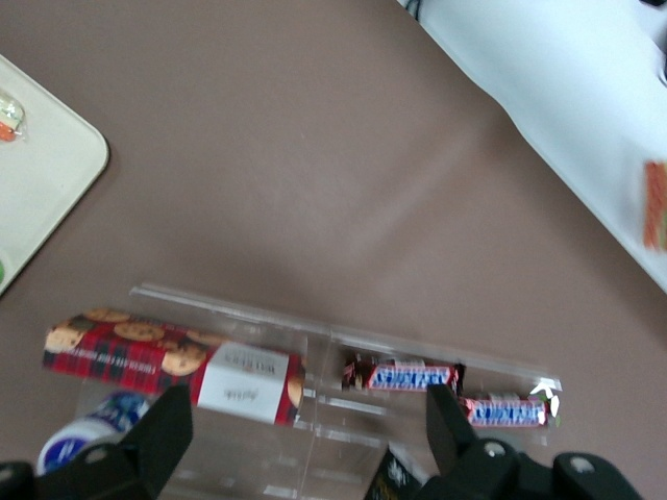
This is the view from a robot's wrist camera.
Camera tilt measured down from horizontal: 86°
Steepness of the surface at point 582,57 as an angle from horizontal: 0°
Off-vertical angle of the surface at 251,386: 90°
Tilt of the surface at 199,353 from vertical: 1°
